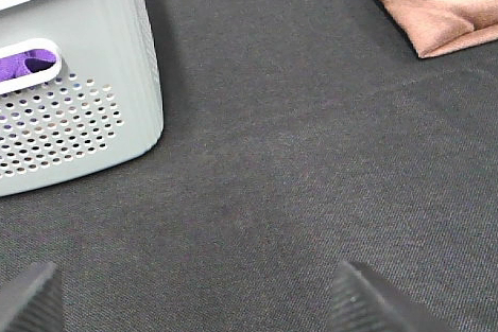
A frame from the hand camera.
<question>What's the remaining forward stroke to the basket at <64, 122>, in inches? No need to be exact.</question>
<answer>about 12 in</answer>
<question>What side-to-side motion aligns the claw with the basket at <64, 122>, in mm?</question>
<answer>101 mm left</answer>
